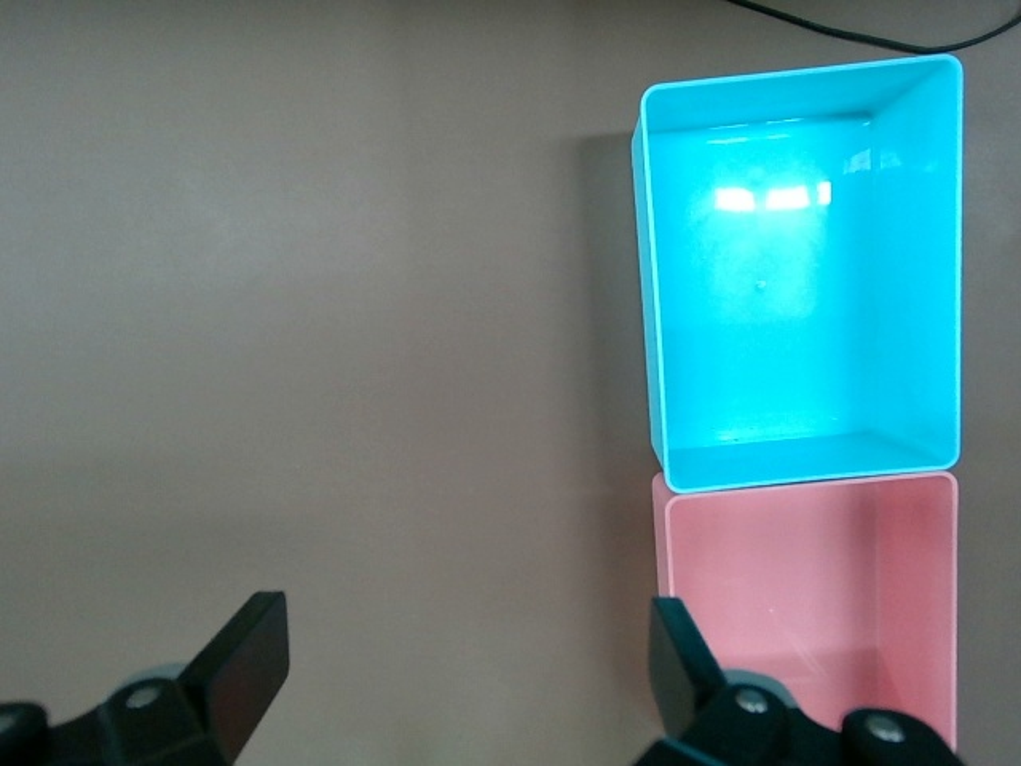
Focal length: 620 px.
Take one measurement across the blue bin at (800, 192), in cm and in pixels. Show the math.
True span ≈ 32.4 cm
Opposite edges: (794, 70), (821, 479)
Span in pixels = √((821 − 794)² + (479 − 70)²) = 410 px
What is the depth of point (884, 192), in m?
0.554
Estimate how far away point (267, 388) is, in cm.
60.1
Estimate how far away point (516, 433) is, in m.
0.604
